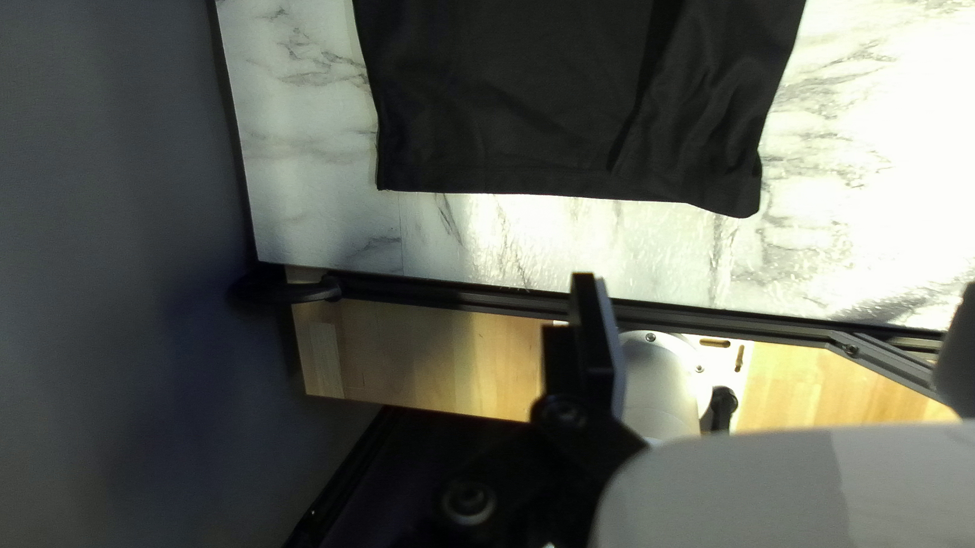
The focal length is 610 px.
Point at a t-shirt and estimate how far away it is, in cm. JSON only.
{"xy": [563, 89], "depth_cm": 49.7}
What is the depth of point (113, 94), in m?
0.451
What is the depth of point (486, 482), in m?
0.095
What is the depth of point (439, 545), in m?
0.088
